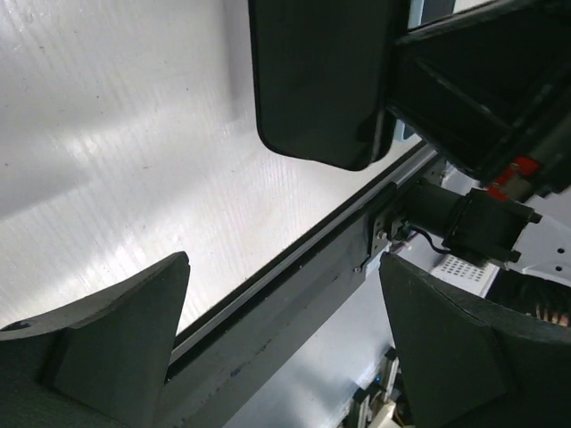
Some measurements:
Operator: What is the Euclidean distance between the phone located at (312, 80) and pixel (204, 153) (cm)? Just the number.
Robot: 8.0
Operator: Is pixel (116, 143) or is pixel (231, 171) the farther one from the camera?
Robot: pixel (231, 171)
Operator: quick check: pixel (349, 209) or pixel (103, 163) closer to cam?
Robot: pixel (103, 163)
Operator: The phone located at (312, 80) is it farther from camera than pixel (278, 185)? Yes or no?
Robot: No.
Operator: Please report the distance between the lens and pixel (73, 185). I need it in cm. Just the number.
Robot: 16.2
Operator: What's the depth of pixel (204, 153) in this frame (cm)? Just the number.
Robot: 21.0
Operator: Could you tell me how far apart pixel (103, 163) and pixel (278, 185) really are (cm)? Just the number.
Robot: 13.5
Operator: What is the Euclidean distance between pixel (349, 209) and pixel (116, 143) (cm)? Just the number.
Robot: 26.6
